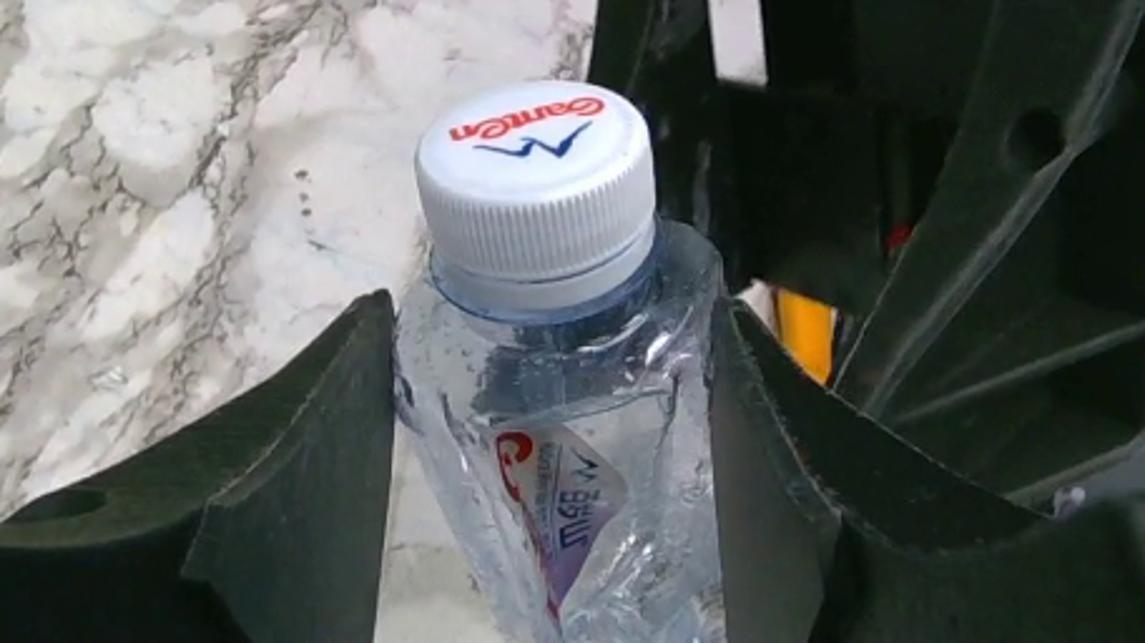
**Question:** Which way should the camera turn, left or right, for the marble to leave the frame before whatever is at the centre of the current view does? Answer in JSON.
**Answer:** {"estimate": "right"}

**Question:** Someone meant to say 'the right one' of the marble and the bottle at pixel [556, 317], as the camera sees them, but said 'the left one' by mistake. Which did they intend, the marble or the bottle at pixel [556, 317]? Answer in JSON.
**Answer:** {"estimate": "the bottle"}

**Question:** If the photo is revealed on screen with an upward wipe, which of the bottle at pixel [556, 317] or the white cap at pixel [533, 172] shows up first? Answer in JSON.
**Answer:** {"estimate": "the bottle"}

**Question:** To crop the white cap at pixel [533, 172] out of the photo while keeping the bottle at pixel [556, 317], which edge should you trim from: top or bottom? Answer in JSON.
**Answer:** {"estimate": "top"}

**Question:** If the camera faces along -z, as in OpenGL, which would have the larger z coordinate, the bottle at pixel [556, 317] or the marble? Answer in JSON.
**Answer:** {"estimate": "the bottle"}

